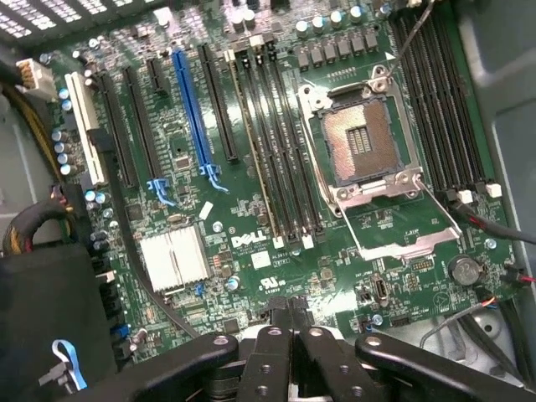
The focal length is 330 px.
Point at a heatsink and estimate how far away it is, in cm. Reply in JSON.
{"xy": [173, 255], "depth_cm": 24.9}
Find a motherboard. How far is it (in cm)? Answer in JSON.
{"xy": [289, 165], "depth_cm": 24.7}
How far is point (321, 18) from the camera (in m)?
0.241
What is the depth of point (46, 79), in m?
0.248
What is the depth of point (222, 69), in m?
0.252
